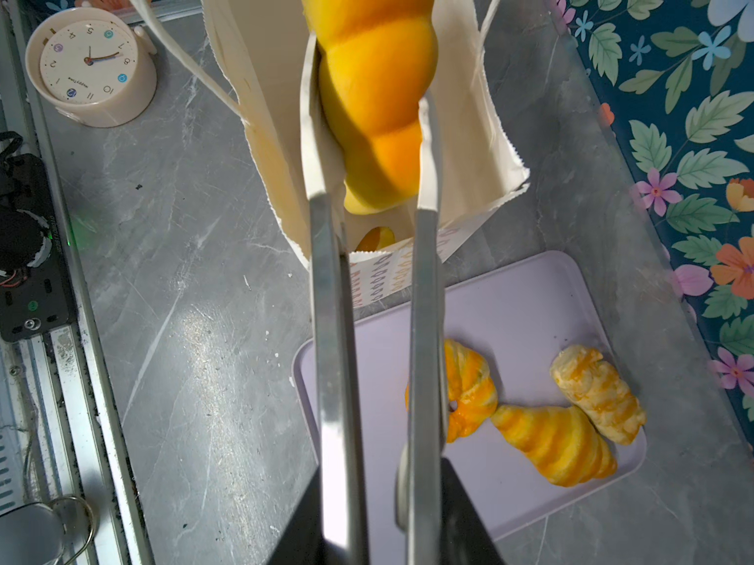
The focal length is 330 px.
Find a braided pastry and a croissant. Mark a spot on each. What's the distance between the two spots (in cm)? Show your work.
Braided pastry: pixel (598, 394), depth ≈ 37.7 cm
Croissant: pixel (552, 445), depth ≈ 36.5 cm
Gap in the image plane ≈ 7.5 cm
Depth gap = 37.7 − 36.5 = 1.2 cm
Total distance = √(gap in the image plane² + depth gap²) = √(7.5² + 1.2²) = 7.6 cm
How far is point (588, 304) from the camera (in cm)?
43.2
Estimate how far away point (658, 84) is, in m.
0.425
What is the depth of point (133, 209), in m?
0.407
